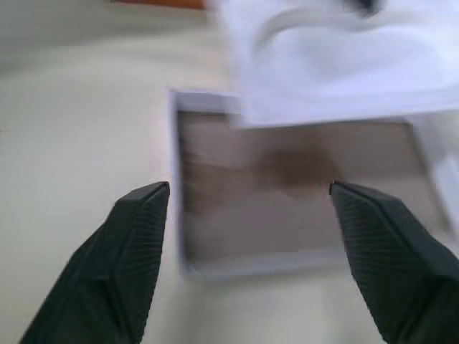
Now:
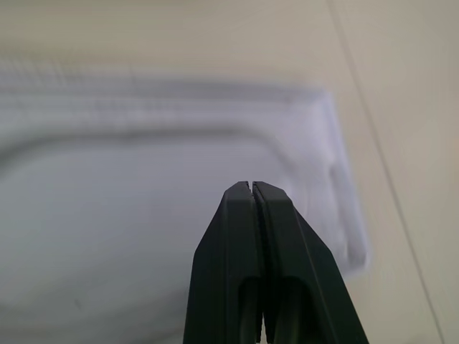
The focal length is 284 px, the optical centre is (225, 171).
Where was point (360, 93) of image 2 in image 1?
out of view
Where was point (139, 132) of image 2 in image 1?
[296, 125]
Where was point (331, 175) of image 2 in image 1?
[443, 180]
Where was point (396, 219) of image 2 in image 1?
out of view
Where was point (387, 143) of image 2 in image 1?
out of view
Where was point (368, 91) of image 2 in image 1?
out of view
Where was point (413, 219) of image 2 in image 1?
out of view
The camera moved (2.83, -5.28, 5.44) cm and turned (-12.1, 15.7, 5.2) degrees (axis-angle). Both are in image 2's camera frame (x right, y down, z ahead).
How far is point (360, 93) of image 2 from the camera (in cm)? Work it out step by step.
Match in image 1: out of view, so can't triangulate
Depth by eye ≈ 21.2 cm
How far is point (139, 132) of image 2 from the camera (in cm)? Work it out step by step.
Match in image 1: (296, 125)
Lens distortion: small
Corrected for the turn = (296, 125) rotated by (12.1, -15.7, -5.2) degrees = (211, 59)
Shift in y = 59 - 132 = -73 px
Pixels from centre = 59 - 171 = -112 px
Depth = (focal length × move down - pixels from centre × move ahead) / shift = (284 × (-5.28) - (-112) × 5.44) / (-73) = (-1499.52 - (-609.28)) / (-73) = -890.24 / (-73) = 12.2 cm
